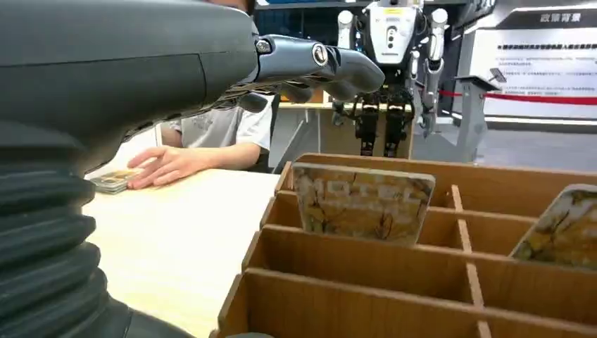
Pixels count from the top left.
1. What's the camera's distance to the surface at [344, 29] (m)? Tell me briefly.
About 1.79 m.
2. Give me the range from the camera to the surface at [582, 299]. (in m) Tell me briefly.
Roughly 0.11 m from the viewpoint.
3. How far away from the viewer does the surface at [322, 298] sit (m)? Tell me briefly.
Approximately 0.12 m.
